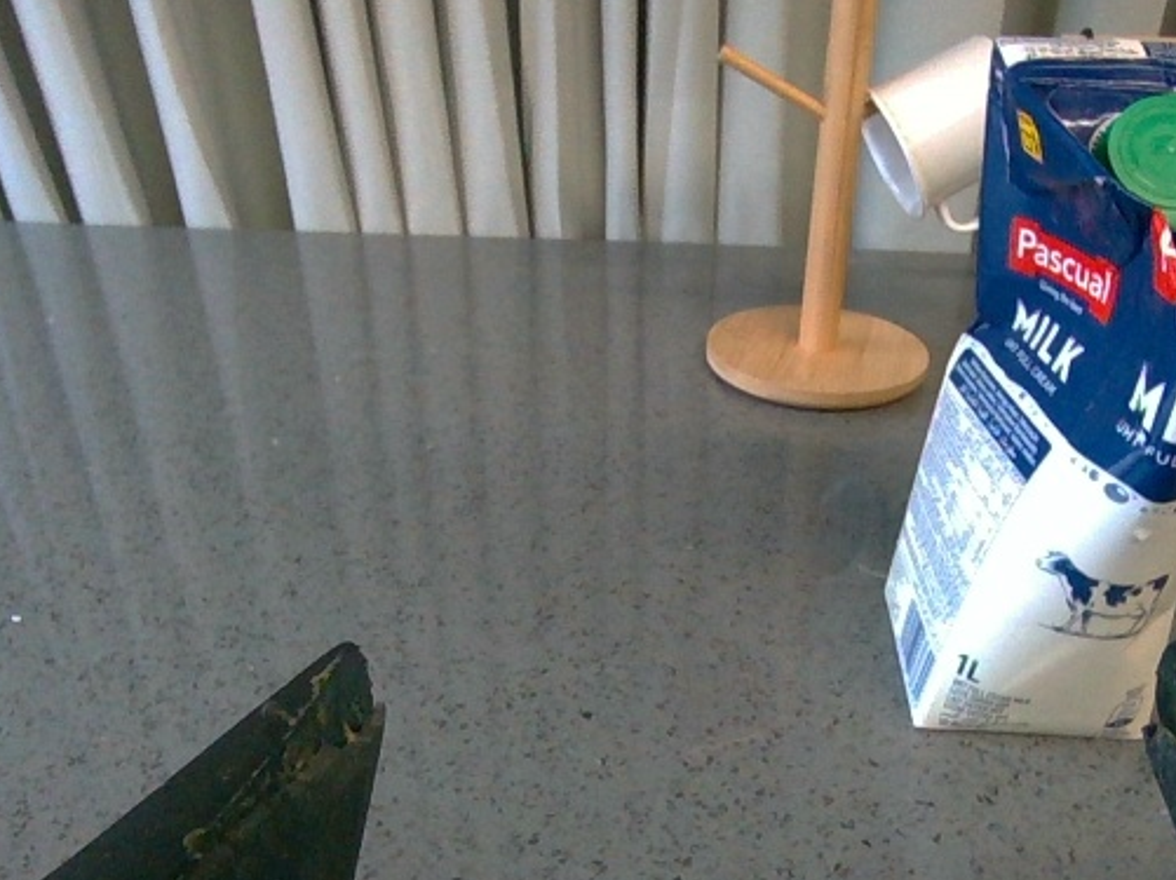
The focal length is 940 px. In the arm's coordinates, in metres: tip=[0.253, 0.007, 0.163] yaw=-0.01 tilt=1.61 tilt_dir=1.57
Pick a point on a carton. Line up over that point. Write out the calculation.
Carton: pixel (1064, 397)
Spot straight below the gripper: below the image
Offset right in the image ≈ 0.098 m
Offset up in the image ≈ 0.146 m
Image right, in the arm's axes = (cos(yaw), sin(yaw)) = (cos(-0.01), sin(-0.01)) = (1.000, -0.010)
Image up, in the arm's axes = (-sin(yaw), cos(yaw)) = (0.010, 1.000)
Move = offset right · image right + offset up · image up = 0.098 · (1.000, -0.010) + 0.146 · (0.010, 1.000) = (0.099, 0.145) m
Target = tip + move = (0.253, 0.007) + (0.099, 0.145) = (0.352, 0.152) m
Length of the move = √(0.099² + 0.145²) = 0.176 m
Already lined up (within 0.02 m)? 0.176 ≥ 0.02, so no
